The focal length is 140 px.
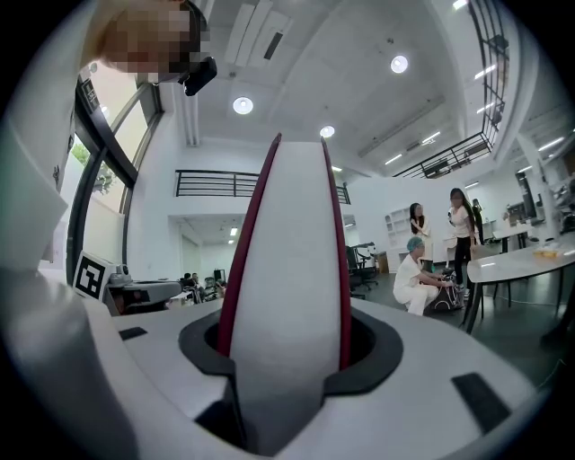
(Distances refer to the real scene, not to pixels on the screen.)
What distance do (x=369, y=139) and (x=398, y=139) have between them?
1729mm

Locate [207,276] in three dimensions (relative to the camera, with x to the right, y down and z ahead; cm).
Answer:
(-474.2, 275.7, 692.5)

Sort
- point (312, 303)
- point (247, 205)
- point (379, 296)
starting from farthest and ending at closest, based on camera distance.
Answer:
point (247, 205) > point (379, 296) > point (312, 303)

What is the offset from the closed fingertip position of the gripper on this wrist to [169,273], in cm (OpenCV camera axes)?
(-291.9, 103.7, 245.4)

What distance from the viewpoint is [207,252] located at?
7141 mm

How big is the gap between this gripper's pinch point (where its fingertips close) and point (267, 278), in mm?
26

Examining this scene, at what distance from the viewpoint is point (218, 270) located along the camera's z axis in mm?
7238

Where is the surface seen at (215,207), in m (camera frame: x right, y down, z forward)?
(-1.896, -0.529, 3.167)

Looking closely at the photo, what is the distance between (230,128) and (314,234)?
5.517 m

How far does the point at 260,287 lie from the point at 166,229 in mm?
3853

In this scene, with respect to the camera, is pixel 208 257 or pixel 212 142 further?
pixel 208 257

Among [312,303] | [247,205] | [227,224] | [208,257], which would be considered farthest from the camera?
[208,257]

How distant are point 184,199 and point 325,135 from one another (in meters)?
4.935

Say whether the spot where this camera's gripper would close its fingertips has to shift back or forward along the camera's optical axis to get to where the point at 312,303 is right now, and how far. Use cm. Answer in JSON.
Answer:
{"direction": "back", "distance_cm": 2.4}

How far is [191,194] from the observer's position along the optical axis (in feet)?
10.234

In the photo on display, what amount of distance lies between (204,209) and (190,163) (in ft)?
5.510

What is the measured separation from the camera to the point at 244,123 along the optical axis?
4.100 meters

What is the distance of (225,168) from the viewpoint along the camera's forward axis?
374.1 centimetres

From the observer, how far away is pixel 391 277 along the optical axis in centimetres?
331.3

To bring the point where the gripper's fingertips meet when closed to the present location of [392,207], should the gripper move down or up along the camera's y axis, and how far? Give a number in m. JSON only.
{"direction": "up", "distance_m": 0.783}

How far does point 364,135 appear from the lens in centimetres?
529.9

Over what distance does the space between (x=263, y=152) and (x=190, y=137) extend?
2.479 meters

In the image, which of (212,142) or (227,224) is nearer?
(212,142)

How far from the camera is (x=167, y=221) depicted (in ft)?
8.615

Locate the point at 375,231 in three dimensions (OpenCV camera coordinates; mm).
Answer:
(3159, 94, 4481)

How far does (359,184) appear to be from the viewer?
5.031m
